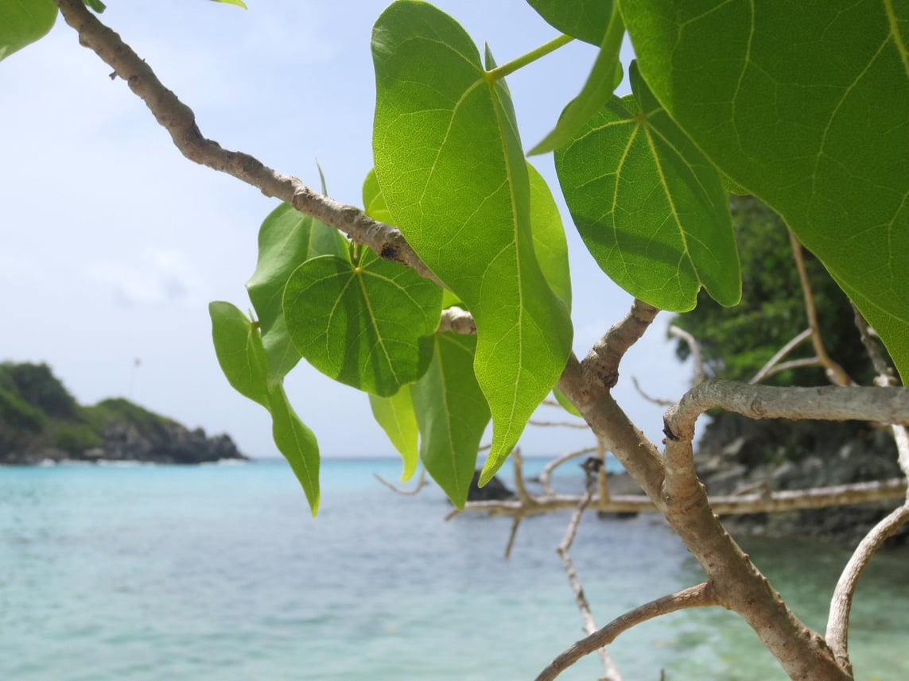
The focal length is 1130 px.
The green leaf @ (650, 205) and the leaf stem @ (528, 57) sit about 7.9 cm from each other.
